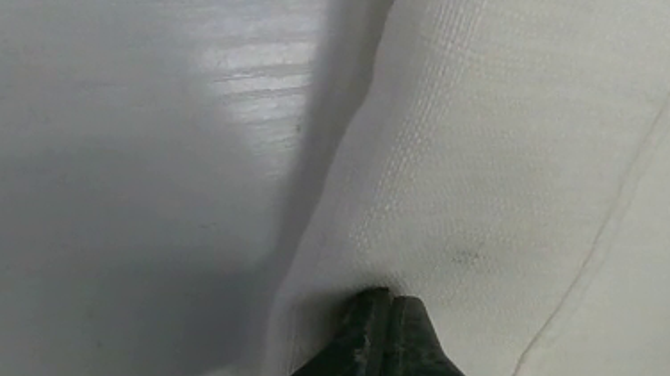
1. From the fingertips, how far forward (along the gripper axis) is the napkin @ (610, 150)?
1.3 in ahead.
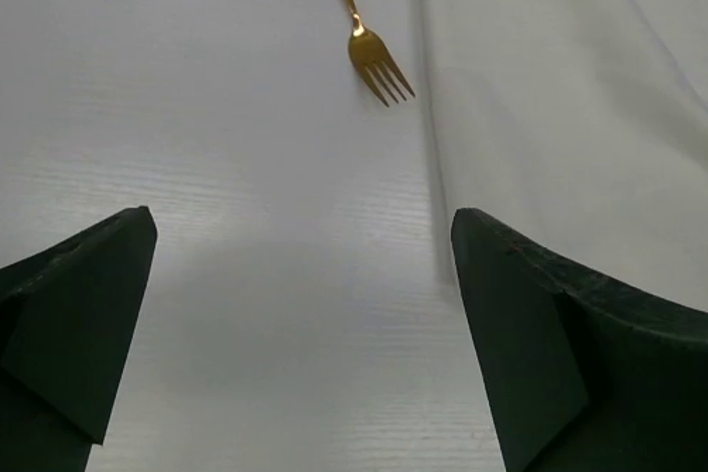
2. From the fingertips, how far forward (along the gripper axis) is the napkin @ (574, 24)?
8.6 in ahead.
